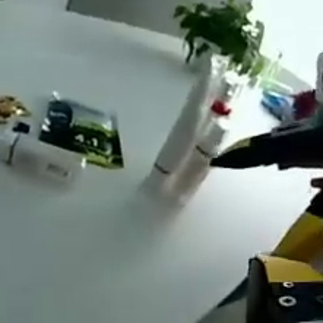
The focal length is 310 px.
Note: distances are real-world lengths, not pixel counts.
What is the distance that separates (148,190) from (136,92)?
337mm

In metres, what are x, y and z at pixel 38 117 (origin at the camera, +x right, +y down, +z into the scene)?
(-0.178, -0.064, 0.423)

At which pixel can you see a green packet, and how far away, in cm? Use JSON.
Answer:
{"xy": [81, 132], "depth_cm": 43.9}

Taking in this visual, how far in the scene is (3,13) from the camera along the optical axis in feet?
2.67

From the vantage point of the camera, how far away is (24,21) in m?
0.82

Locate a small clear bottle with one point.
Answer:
[24,149]

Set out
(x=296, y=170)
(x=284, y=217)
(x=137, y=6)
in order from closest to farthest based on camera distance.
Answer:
(x=284, y=217)
(x=296, y=170)
(x=137, y=6)

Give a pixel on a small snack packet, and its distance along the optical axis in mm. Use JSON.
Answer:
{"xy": [2, 108], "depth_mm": 393}

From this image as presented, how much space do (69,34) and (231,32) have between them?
0.58 m

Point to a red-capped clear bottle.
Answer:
(206, 143)

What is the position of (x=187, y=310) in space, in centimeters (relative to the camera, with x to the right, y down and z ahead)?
(3.5, 14.5, 28.2)

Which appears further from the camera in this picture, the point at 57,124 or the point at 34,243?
the point at 57,124

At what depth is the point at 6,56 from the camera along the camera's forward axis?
55.3 centimetres

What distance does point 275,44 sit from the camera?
2411 mm

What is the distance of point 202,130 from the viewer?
370mm

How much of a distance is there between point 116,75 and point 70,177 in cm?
44.0

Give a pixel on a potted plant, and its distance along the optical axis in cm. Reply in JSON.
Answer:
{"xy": [224, 26], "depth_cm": 104.1}

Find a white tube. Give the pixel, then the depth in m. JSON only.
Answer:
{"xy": [181, 129], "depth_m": 0.368}

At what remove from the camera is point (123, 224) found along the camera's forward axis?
1.103ft

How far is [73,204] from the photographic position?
0.32 meters

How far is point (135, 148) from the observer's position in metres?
0.48

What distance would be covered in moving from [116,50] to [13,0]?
221.2 centimetres

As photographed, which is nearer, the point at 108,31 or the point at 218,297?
the point at 218,297
